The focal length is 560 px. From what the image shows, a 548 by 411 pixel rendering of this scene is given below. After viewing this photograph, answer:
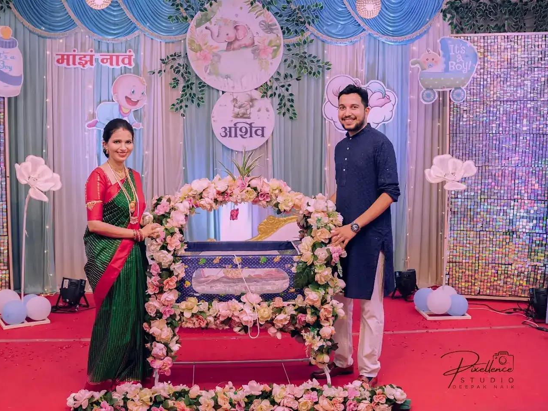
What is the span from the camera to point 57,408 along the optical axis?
2.96 metres

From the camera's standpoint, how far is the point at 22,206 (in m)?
5.34

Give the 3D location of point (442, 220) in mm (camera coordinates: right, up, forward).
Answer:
(1734, -156, 5785)

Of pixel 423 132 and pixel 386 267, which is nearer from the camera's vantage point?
pixel 386 267

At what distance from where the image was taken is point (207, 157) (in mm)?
5528

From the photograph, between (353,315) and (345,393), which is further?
(353,315)

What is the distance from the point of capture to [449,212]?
5253mm

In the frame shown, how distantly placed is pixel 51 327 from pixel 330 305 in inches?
99.8

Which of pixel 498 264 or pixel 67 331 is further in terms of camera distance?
pixel 498 264

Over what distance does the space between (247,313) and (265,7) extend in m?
3.45

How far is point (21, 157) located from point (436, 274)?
14.1 ft

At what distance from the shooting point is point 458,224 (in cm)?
527

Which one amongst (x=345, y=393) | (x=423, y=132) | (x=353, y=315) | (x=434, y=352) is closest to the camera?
(x=345, y=393)

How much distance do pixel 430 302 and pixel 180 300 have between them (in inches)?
96.4

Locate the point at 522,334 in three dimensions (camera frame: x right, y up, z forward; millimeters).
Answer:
(1879, -975, 4267)

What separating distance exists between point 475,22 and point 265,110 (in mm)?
2257

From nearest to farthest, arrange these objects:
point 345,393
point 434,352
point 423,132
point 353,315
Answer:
1. point 345,393
2. point 434,352
3. point 353,315
4. point 423,132

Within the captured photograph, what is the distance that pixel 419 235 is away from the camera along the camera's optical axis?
228 inches

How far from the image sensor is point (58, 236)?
17.9ft

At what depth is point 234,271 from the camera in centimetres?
305

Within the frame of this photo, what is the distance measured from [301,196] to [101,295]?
4.02 ft

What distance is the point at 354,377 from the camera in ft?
11.3

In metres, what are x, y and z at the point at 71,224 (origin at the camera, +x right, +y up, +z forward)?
(-1.98, -0.19, 5.48)
